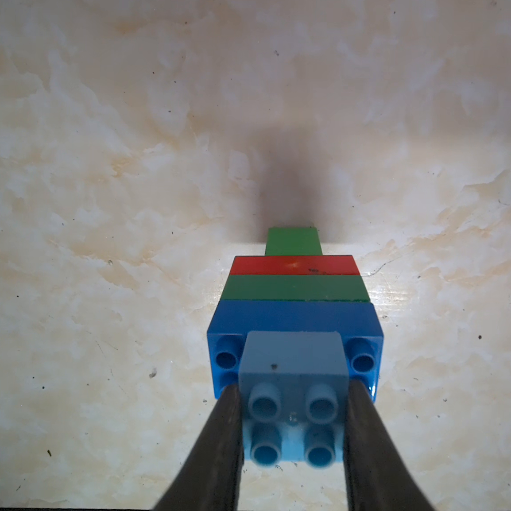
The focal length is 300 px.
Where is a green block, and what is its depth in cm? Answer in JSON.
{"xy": [288, 240], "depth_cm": 18.2}
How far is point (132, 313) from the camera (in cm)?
21.6
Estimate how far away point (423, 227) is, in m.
0.199
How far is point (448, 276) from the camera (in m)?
0.210
